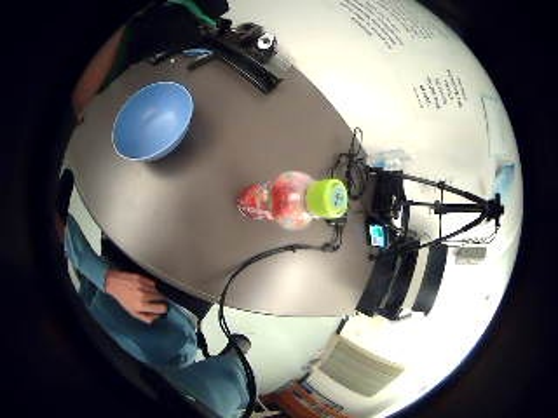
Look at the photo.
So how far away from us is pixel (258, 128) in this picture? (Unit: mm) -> 288 millimetres
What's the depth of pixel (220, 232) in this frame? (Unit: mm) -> 238 millimetres
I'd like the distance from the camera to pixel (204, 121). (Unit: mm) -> 220 millimetres
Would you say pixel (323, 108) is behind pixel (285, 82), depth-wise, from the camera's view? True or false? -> true
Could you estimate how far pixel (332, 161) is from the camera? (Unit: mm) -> 423 millimetres
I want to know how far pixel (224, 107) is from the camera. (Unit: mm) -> 237 millimetres
